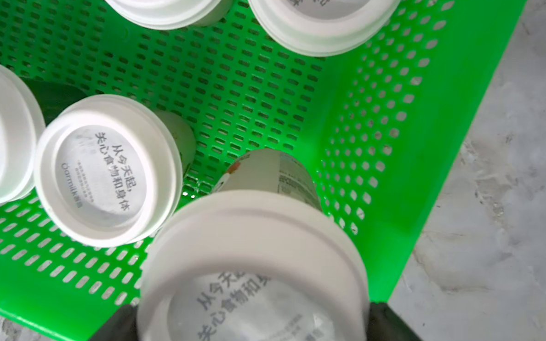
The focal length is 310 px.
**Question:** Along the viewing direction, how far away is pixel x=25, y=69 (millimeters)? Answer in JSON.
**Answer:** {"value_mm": 211}

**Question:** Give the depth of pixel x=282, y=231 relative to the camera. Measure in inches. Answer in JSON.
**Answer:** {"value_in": 3.1}

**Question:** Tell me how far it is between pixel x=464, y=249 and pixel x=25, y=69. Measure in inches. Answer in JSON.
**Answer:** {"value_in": 13.3}

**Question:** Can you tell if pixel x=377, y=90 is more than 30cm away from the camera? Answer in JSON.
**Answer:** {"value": false}

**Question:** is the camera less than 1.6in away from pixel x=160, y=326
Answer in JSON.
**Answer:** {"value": false}

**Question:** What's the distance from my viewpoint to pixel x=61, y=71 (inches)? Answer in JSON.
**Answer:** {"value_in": 8.3}

